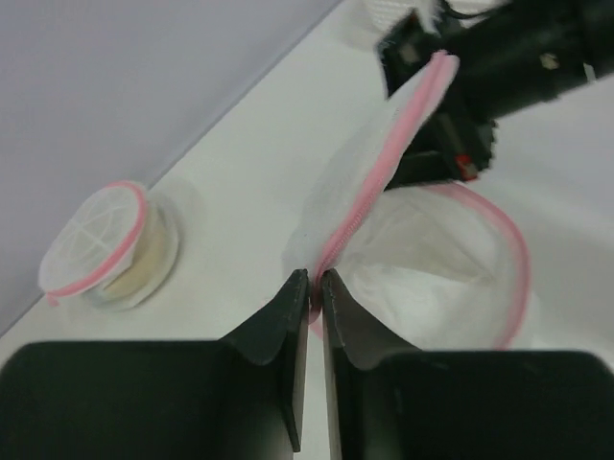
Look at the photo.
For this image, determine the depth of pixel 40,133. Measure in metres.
0.492 metres

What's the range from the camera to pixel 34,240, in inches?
21.9 inches

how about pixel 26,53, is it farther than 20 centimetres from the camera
yep

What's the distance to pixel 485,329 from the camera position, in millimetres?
343 millimetres

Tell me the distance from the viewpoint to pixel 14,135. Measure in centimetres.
47.5 centimetres

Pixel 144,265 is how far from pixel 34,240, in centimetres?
23.7 centimetres

